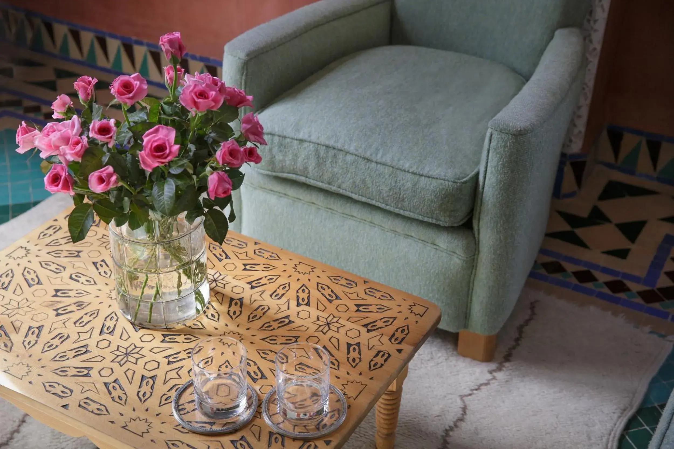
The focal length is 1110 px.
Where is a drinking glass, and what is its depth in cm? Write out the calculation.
Pixel: (220, 377)
Opposite edges: (217, 336), (222, 418)
Apparent size = √((222 - 217)² + (418 - 336)²) = 82 px
Physical size ≈ 11.3 cm
Distance = focal length × physical size / apparent size = 1110 × 11.3 / 82 = 153.0 cm
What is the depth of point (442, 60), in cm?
235.0
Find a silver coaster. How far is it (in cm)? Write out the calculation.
Pixel: (205, 422)
Opposite edges: (173, 410), (253, 416)
Apparent size = √((253 - 173)² + (416 - 410)²) = 80 px
Physical size ≈ 10.8 cm
Distance = focal length × physical size / apparent size = 1110 × 10.8 / 80 = 149.8 cm
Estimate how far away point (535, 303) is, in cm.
231.9
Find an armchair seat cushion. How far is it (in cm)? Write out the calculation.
Pixel: (391, 128)
Opposite edges: (268, 141), (519, 90)
Apparent size = √((519 - 268)² + (141 - 90)²) = 256 px
Physical size ≈ 47.7 cm
Distance = focal length × physical size / apparent size = 1110 × 47.7 / 256 = 206.8 cm
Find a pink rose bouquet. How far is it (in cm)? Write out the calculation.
Pixel: (150, 149)
Opposite edges: (18, 151), (263, 135)
Apparent size = √((263 - 18)² + (151 - 135)²) = 246 px
Physical size ≈ 33.6 cm
Distance = focal length × physical size / apparent size = 1110 × 33.6 / 246 = 151.6 cm
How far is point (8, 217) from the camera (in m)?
2.578
